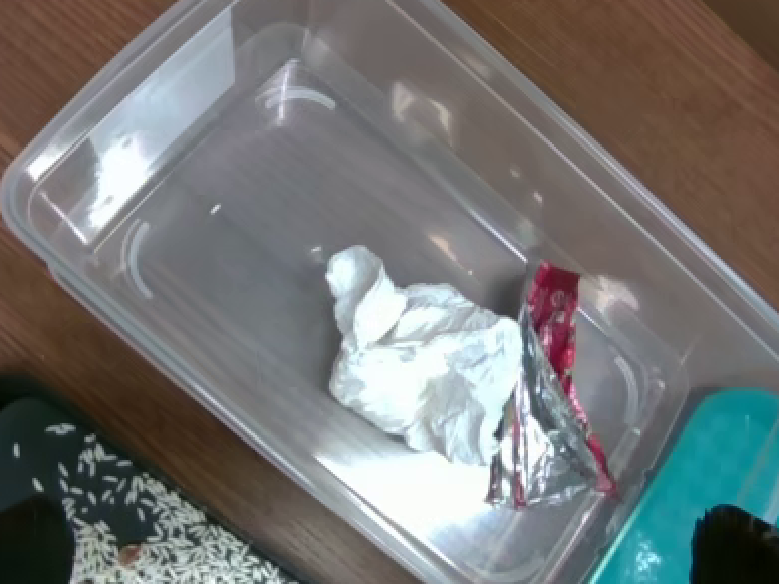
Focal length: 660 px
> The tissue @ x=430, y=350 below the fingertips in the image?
No.
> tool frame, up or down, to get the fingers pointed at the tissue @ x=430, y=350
It's down in the gripper's frame.
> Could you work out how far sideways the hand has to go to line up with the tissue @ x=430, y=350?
Probably 0.022 metres to the right.
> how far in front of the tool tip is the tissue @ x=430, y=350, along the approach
0.202 metres from the fingertips.
